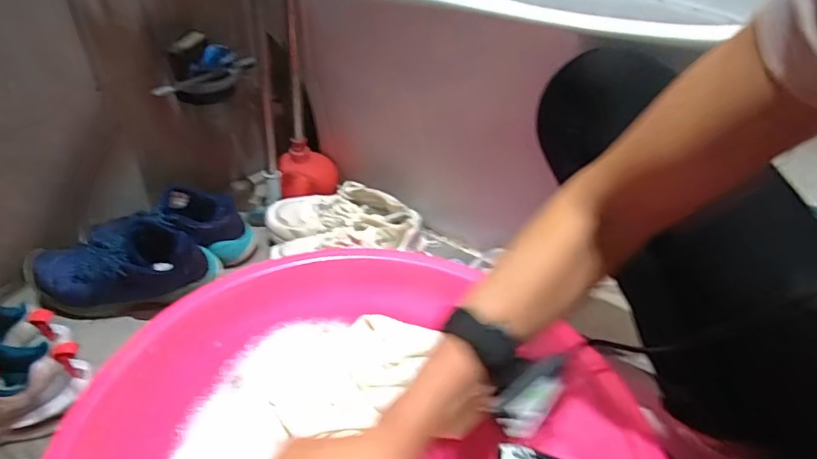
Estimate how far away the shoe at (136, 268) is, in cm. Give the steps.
Edges: (40, 300), (207, 250)
True span across the view ≈ 26.4 cm
Apparent span = √((207 − 40)² + (300 − 250)²) = 174 px
Focal length ≈ 510 px
Depth = focal length × true span / apparent span = 510 × 26.4 / 174 = 77.4 cm
